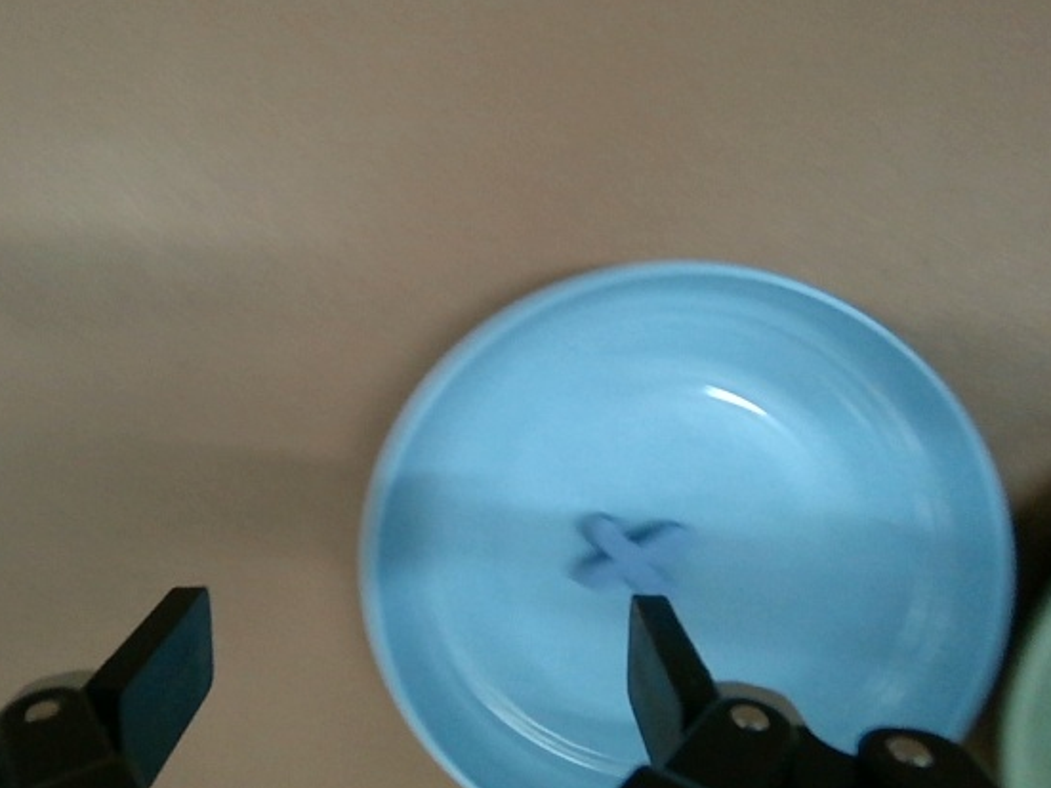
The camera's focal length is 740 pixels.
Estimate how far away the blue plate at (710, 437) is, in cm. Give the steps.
Actual size: about 19.3 cm
Opposite edges: (362, 576), (990, 467)
Size in pixels = sqrt((990 - 362)^2 + (576 - 467)^2) = 637 px
Depth = focal length * actual size / size in pixels = 740 * 19.3 / 637 = 22.4 cm
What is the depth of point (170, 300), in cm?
26.3
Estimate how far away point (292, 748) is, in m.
0.275
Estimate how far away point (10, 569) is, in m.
0.279
